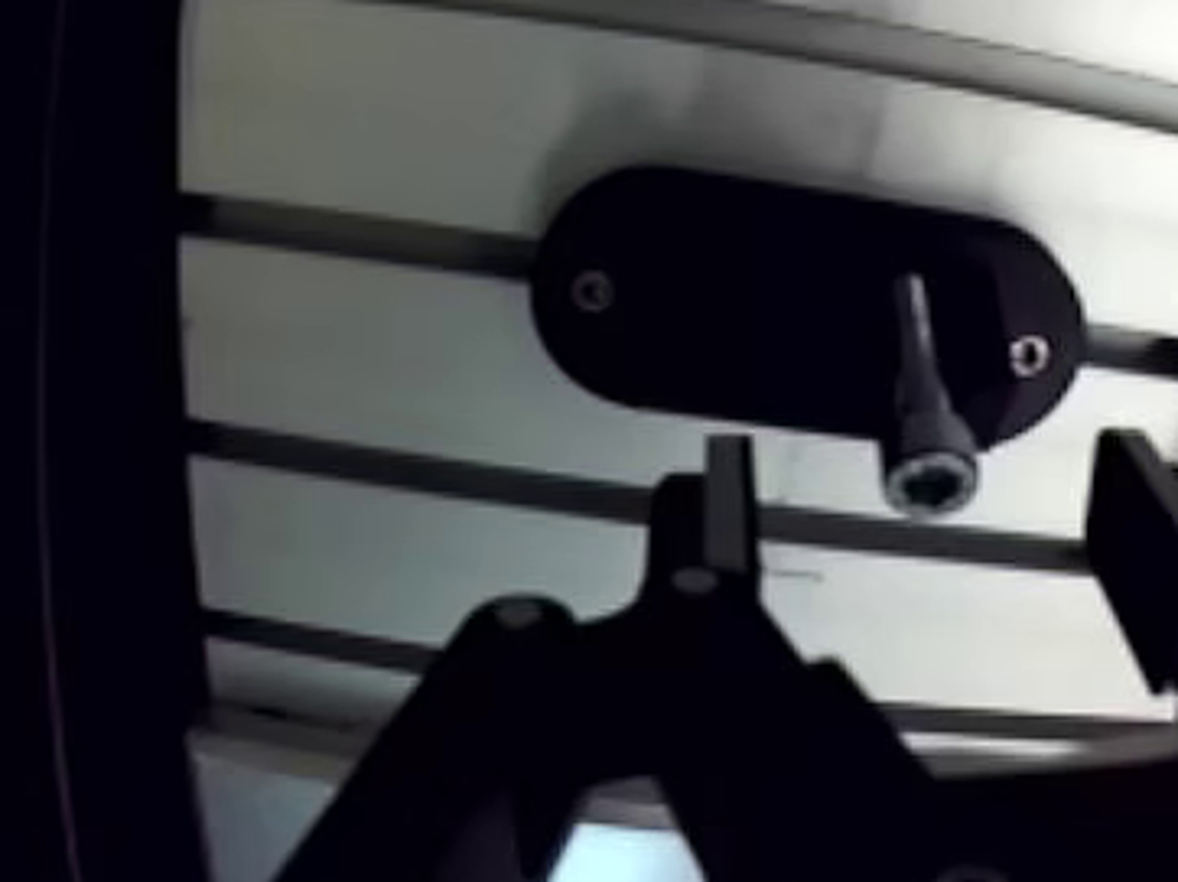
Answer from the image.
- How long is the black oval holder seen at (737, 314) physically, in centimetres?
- It's 10.5cm long.
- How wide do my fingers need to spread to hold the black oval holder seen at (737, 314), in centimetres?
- Best guess: 4.3cm.
